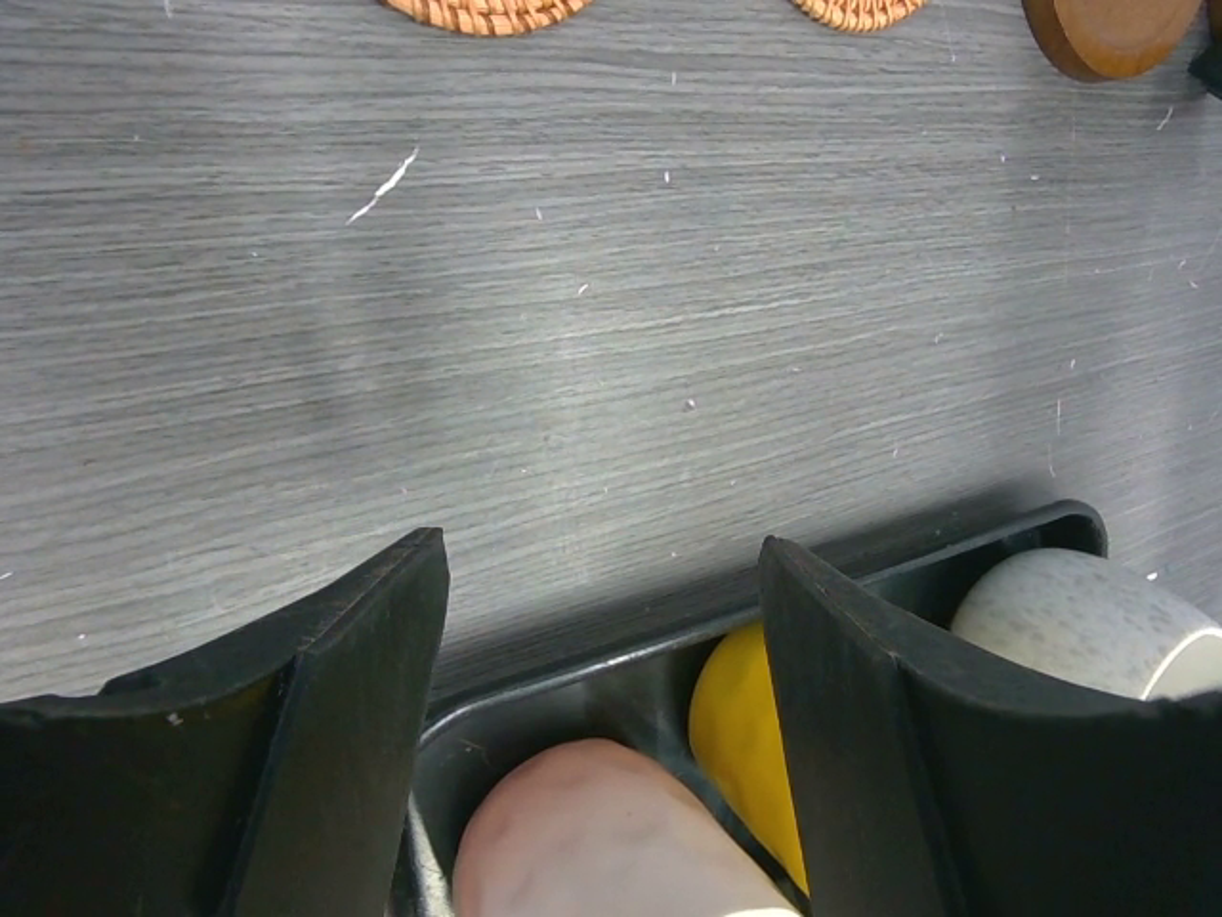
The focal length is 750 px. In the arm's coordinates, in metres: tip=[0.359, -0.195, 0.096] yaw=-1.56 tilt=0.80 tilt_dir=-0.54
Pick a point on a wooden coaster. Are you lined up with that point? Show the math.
Wooden coaster: pixel (1096, 39)
Going straight down, the gripper lands at: (473, 466)
Gap right in the picture ≈ 0.243 m
Gap up in the picture ≈ 0.145 m
Picture right, in the arm's axes = (cos(yaw), sin(yaw)) = (cos(-1.56), sin(-1.56)) = (0.011, -1.000)
Picture up, in the arm's axes = (-sin(yaw), cos(yaw)) = (1.000, 0.011)
Move = gap right * picture right + gap up * picture up = 0.243 * (0.011, -1.000) + 0.145 * (1.000, 0.011) = (0.148, -0.241) m
New position = tip + move = (0.359, -0.195) + (0.148, -0.241) = (0.507, -0.436) m
Length of the move = sqrt(0.148^2 + (-0.241)^2) = 0.283 m
Lined up (within 0.02 m)? 0.283 >= 0.02, so no
